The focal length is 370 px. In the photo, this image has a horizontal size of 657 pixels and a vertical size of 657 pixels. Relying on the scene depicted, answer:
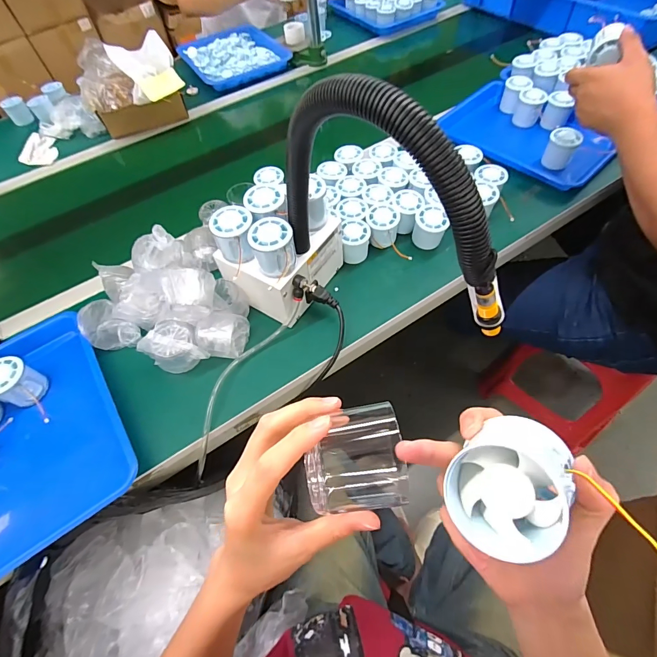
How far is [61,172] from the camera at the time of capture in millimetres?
972

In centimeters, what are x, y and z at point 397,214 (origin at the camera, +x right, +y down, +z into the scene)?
(11.8, -19.6, 63.8)

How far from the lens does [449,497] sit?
0.18 meters

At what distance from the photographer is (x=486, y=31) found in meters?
1.24

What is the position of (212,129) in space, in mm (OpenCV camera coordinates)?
(-464, -795, 1480)

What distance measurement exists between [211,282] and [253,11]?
131.5cm

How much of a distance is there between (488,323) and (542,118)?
0.74m

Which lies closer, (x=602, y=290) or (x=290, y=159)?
(x=290, y=159)

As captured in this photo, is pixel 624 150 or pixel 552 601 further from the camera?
pixel 624 150

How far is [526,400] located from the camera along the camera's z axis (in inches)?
44.24

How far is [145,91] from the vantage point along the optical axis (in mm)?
915

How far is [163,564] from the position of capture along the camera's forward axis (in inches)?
21.92

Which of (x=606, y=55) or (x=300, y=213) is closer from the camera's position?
(x=300, y=213)

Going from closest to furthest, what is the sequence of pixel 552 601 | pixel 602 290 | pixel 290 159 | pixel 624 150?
pixel 552 601 < pixel 290 159 < pixel 624 150 < pixel 602 290

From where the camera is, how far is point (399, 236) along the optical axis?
0.68 meters

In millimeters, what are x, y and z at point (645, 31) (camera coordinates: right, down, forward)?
(804, -752, 939)

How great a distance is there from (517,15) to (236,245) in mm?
1273

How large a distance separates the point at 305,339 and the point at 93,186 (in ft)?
2.89

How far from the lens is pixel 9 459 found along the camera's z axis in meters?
0.53

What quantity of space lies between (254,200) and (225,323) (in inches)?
7.19

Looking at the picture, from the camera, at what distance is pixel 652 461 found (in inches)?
44.01

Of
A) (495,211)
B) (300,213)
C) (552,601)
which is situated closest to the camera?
(552,601)

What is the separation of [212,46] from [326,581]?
1453 mm
